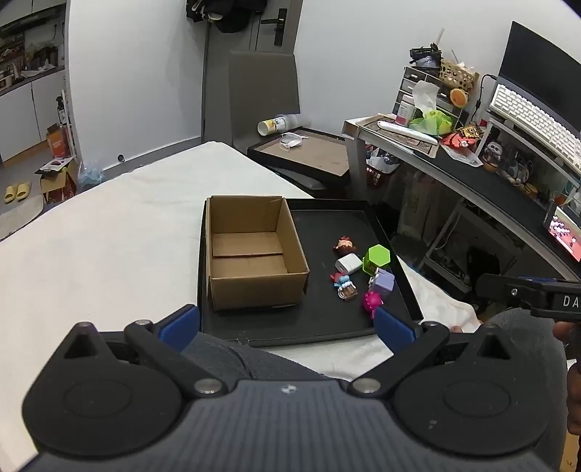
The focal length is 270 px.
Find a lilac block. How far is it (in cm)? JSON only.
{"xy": [382, 282], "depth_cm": 49.8}
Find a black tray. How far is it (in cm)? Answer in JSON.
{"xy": [323, 317], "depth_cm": 47.2}
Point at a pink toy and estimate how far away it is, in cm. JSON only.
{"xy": [374, 298], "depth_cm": 48.1}
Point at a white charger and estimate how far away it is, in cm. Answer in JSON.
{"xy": [349, 263], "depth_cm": 54.9}
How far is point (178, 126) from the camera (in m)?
1.684
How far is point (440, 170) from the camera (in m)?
0.500
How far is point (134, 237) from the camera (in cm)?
54.2
